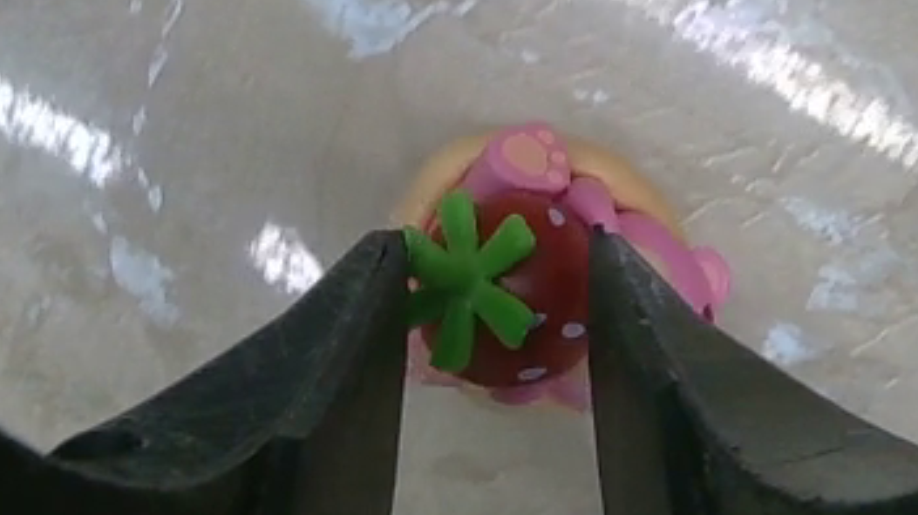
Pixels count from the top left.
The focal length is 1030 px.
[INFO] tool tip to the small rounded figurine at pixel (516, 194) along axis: 1.4 cm
